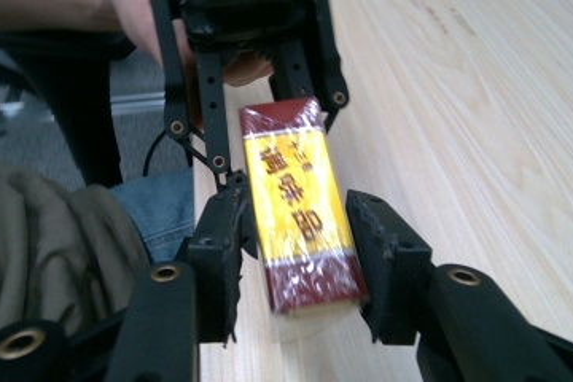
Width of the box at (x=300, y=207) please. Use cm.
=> 2.2 cm
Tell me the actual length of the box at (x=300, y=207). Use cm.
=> 5.8 cm
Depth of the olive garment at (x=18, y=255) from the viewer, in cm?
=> 24.8 cm
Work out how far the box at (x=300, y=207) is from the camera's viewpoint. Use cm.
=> 8.9 cm
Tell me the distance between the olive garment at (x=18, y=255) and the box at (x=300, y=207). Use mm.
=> 247 mm
